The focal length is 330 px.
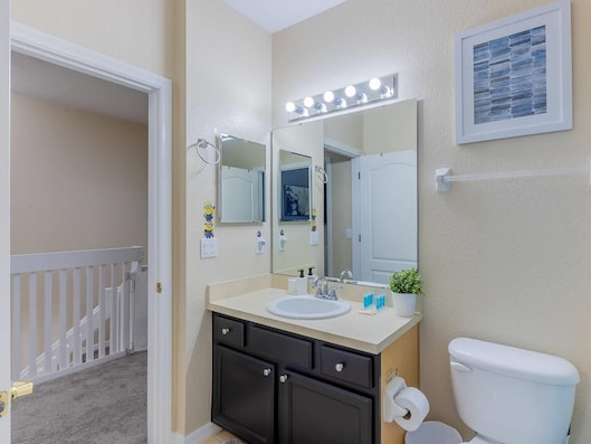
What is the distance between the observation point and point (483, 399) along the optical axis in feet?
4.49

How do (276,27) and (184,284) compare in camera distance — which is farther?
(276,27)

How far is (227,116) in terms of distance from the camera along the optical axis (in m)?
2.16

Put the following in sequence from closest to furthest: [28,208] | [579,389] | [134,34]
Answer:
[579,389], [134,34], [28,208]

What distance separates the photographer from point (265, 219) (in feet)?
7.92

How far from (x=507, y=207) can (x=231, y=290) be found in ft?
5.38

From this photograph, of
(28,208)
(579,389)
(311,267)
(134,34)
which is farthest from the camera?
(28,208)

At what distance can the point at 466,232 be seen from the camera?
161 centimetres

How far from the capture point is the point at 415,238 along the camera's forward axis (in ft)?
5.82

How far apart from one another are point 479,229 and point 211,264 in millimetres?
1519

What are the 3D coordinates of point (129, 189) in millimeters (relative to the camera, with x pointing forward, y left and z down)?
(3996, 1945, -383)

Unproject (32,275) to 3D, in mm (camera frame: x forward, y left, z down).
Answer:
(2785, 2101, 430)

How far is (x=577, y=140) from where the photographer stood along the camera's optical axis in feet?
4.38

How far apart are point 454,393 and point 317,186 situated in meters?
1.42

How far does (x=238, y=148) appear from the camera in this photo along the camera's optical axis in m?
2.21

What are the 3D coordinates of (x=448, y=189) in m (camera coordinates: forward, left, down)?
(1.65, -0.79, -0.17)

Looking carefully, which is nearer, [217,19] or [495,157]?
[495,157]

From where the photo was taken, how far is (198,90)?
198 cm

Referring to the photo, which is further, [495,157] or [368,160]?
[368,160]

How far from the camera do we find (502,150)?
1.51 metres

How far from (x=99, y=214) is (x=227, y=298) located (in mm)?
2408

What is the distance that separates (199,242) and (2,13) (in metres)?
1.42

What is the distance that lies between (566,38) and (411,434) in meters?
1.97
